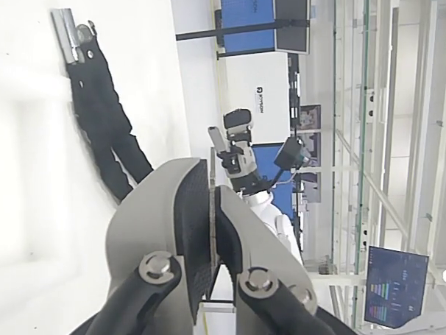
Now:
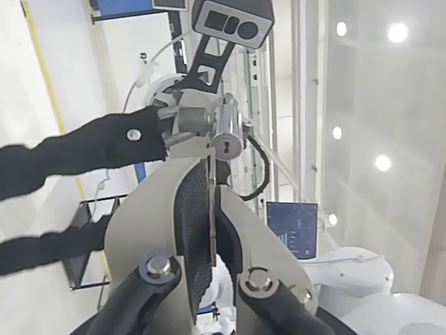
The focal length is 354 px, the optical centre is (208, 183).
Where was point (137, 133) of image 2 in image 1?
moved
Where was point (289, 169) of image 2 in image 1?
[399, 214]
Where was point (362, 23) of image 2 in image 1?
out of view
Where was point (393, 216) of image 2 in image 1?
out of view
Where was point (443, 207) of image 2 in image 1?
out of view
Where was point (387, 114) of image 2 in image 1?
out of view
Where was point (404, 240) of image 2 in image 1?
out of view
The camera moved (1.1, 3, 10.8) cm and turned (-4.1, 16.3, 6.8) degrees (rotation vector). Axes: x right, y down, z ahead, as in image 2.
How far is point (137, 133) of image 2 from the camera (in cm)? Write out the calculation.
In image 1: it moved, so can't triangulate
Depth by eye ≈ 21.8 cm
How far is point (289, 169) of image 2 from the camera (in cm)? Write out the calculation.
In image 1: (399, 214)
Lens distortion: small
With the camera's turn undone = (399, 214) rotated by (4.1, -16.3, -6.8) degrees = (284, 172)
Shift in x = 284 - 289 = -5 px, too small to triangulate
Depth by eye ≈ 567.0 cm
